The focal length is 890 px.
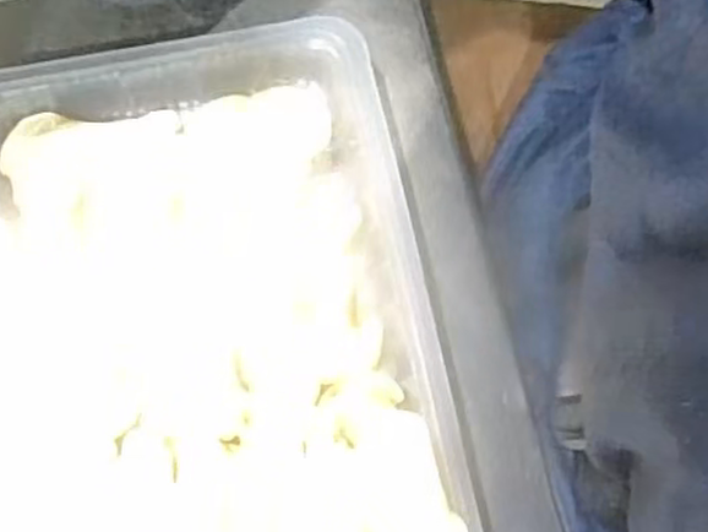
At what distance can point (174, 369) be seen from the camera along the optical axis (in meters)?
0.291

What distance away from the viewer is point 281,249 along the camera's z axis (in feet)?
1.020

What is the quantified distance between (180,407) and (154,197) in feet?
0.243

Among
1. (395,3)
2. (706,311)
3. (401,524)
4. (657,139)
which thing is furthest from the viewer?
(395,3)

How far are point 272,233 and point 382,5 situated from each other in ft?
0.342

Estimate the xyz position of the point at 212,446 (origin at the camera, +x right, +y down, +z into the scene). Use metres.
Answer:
(-0.045, 0.058, 0.279)

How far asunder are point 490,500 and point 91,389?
14.2 centimetres

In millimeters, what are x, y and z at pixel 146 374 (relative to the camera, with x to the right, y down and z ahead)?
(-69, 36, 290)

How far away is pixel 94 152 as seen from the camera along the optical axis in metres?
0.310

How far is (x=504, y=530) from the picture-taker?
309 millimetres

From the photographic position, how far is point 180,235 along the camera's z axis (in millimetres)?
306

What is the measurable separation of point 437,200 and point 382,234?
3.5 cm

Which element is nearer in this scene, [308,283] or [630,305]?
[630,305]

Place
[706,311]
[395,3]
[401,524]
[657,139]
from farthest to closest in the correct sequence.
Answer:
1. [395,3]
2. [401,524]
3. [657,139]
4. [706,311]

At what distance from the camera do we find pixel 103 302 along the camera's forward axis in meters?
0.298

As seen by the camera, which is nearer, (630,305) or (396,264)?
(630,305)

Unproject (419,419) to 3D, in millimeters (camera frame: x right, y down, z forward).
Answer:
(21, 50, 290)

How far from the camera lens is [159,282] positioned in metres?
0.301

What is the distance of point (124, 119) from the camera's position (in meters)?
0.316

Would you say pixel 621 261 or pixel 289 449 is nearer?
pixel 621 261

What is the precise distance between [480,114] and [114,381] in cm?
21.4

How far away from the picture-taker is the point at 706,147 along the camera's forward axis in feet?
0.640

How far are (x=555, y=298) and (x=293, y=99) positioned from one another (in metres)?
0.117
